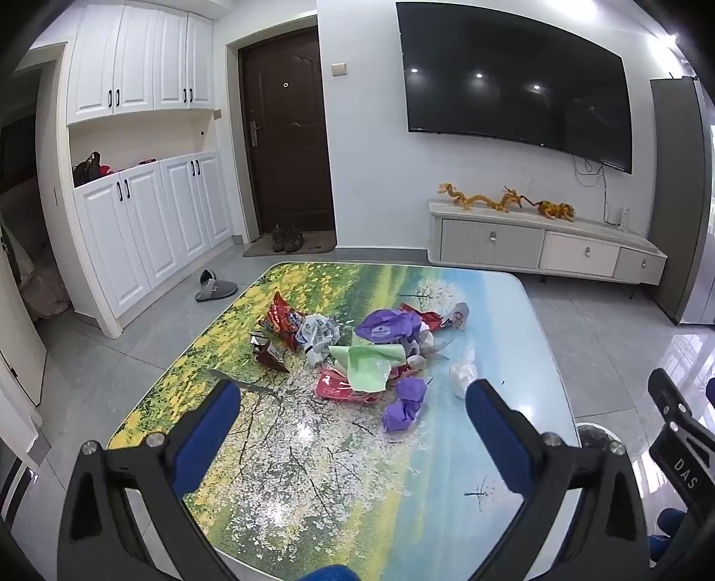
Measured from the camera, the table at (313, 469) is 23.8 cm away.
From the viewpoint of this photo, the surface at (538, 142) is 111.2 cm away.
The depth of the surface at (399, 101) is 124.6 cm.
Of the slipper at (215, 286) and the white wad at (463, 376), the more remote from the camera is the slipper.
From where the picture was taken, the surface at (315, 114) is about 190.4 cm away.
Comparing how far the surface at (125, 225) and the surface at (237, 114) are from the camera, the nearer is the surface at (125, 225).
